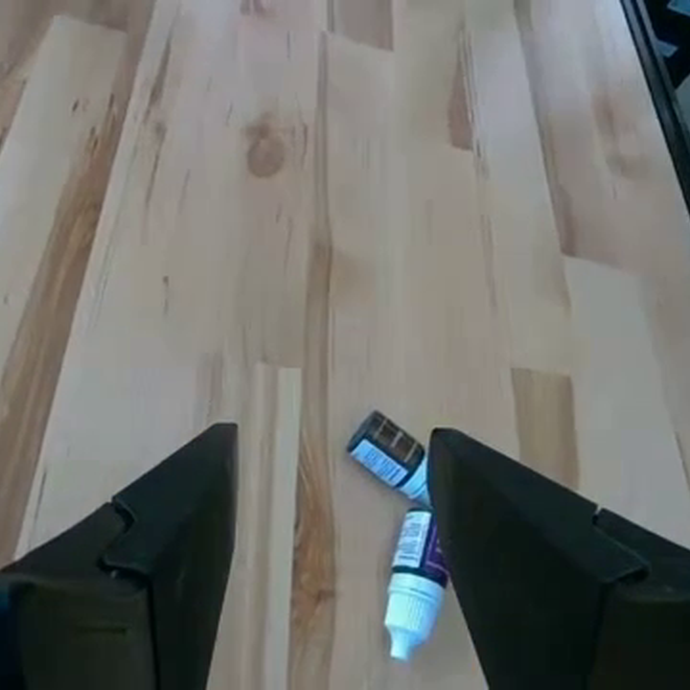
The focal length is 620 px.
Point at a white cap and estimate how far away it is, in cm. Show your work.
Position in the image: (413, 604)
Endpoints: (386, 612), (433, 623)
Size in the image = sqrt((433 - 386)^2 + (623 - 612)^2) = 48 px
Physical size: about 1.6 cm
Distance = focal length * physical size / size in the image = 620 * 1.6 / 48 = 20.7 cm
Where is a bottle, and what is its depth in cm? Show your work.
Position in the image: (418, 568)
Endpoints: (391, 580), (444, 590)
Size in the image = sqrt((444 - 391)^2 + (590 - 580)^2) = 54 px
Physical size: about 1.8 cm
Distance = focal length * physical size / size in the image = 620 * 1.8 / 54 = 20.7 cm
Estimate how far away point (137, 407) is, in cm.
22.3
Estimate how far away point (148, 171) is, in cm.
27.2
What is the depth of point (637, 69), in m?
0.424
